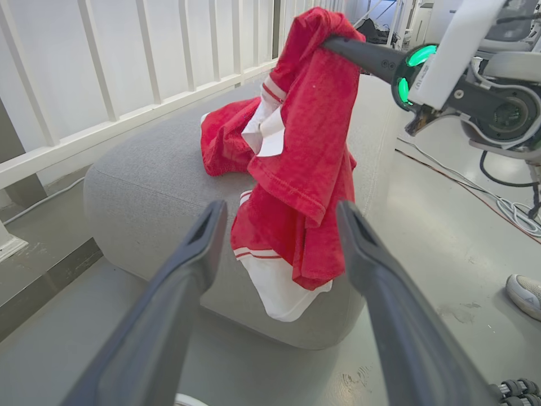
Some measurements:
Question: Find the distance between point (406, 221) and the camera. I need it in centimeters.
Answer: roughly 93.4 cm

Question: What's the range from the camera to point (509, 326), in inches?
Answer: roughly 25.3 in

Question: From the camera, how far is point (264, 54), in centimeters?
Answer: roughly 185.7 cm

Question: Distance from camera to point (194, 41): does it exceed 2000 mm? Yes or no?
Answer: no

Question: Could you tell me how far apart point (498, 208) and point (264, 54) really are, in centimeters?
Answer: roughly 162.3 cm

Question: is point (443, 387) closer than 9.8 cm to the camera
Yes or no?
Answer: yes

